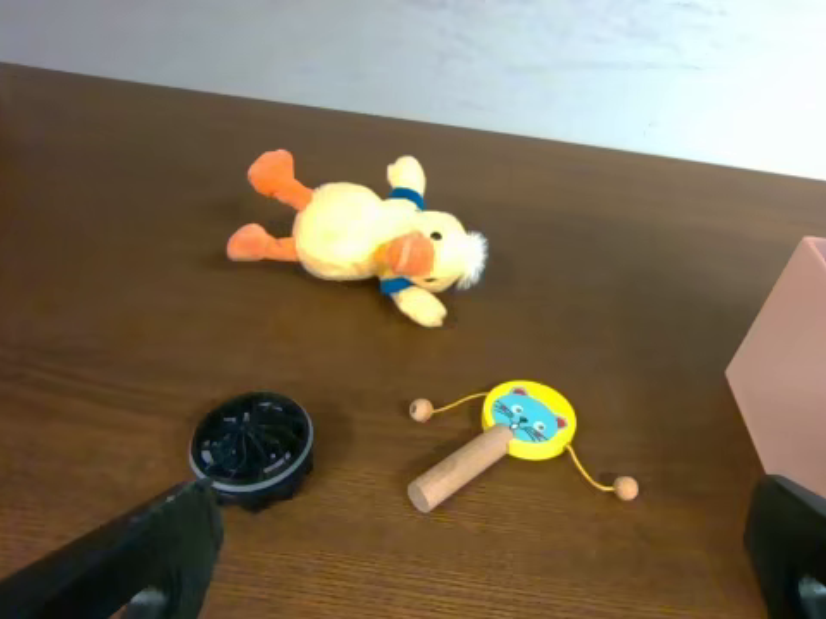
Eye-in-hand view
Lateral offset direction of the wooden handle @ <448, 475> relative to the TCP: left or right? Left, no doubt.
On which side, left or right, of the fingers is the yellow plush duck @ <365, 238>? Left, judging by the image.
camera to the wooden handle @ <448, 475> distance pls It's 25.1 centimetres away.
What forward advance puts the fingertips level with the yellow plush duck @ <365, 238>? 25.1 centimetres ahead.
